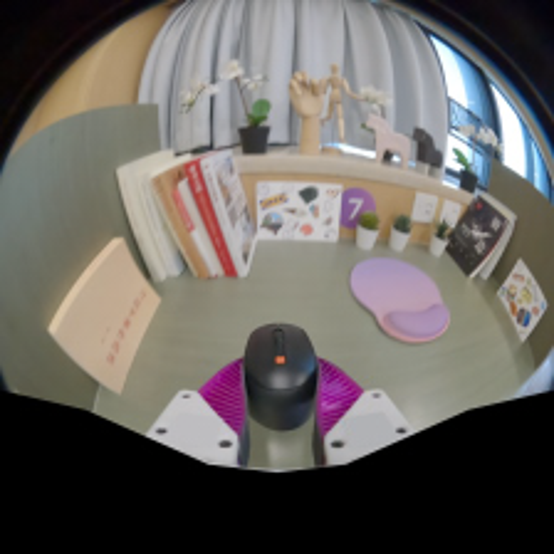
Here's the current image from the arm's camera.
The nearer to the camera, of pixel (241, 347) and pixel (248, 288), is pixel (241, 347).
Of pixel (194, 169) and pixel (302, 92), the more remote from the camera is pixel (302, 92).
Pixel (419, 389) sits 9.4 inches from the camera.
Relative to the camera, pixel (147, 404) sits at a depth of 8.8 inches.
The distance between the lens and pixel (342, 253) is 20.4 inches.
The distance of pixel (241, 347) from pixel (248, 288) is about 5.3 inches.
